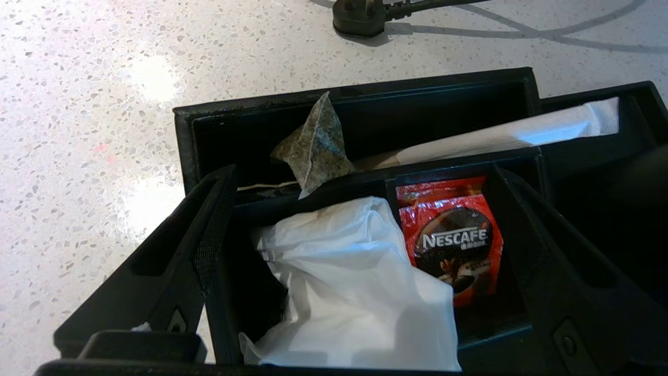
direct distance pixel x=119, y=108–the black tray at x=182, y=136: 13.0 centimeters
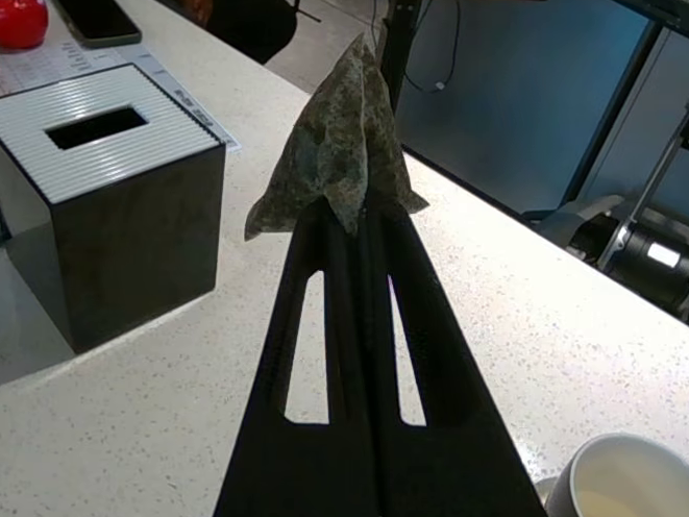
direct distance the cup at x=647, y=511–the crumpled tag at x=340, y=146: 36.5 centimeters
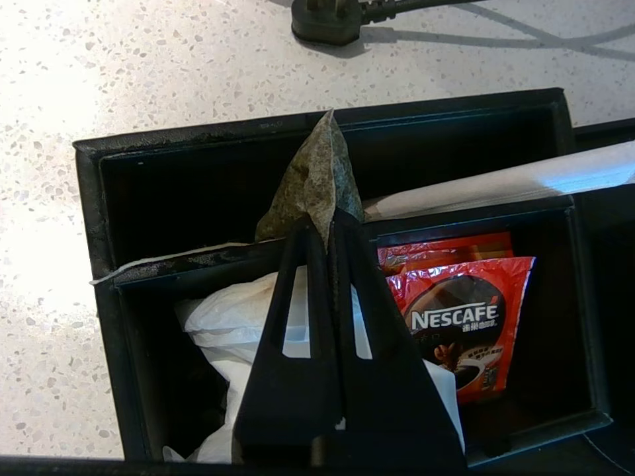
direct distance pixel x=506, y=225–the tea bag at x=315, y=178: 8.6 centimeters
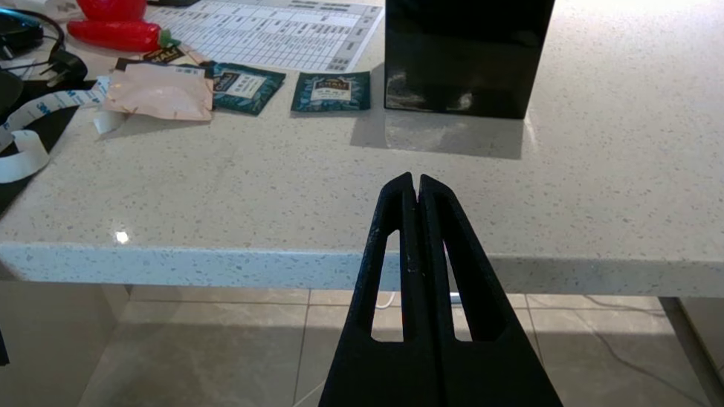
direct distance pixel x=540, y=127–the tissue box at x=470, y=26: 11.7 centimeters
